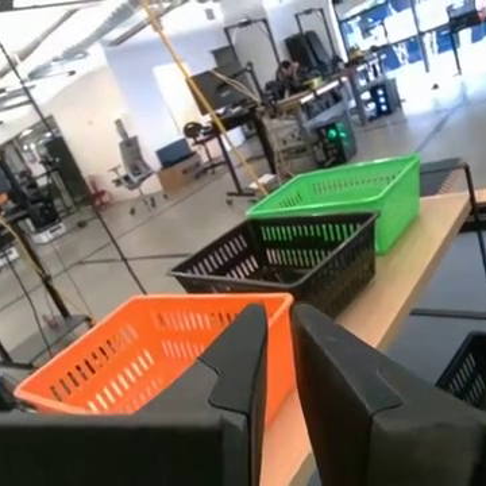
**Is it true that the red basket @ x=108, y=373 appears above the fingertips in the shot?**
No.

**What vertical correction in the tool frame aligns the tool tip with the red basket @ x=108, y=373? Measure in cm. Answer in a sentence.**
For the arm to point straight at the red basket @ x=108, y=373, its up/down shift in gripper coordinates is 14.1 cm down.

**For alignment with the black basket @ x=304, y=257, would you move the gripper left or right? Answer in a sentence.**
Compared with the jaws, the black basket @ x=304, y=257 is off to the right.

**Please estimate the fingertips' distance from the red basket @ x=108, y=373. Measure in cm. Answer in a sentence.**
Right now, the red basket @ x=108, y=373 is 24.7 cm from the gripper tips.

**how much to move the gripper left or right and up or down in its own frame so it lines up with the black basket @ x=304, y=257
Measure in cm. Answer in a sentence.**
In gripper coordinates, pointing the fingers straight at the black basket @ x=304, y=257 calls for a shift of 4.9 cm to the right and 9.3 cm down.

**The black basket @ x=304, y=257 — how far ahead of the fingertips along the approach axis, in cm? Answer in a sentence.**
The along-axis distance from the fingertips to the black basket @ x=304, y=257 works out to 28.4 cm.

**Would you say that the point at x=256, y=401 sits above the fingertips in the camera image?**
No.

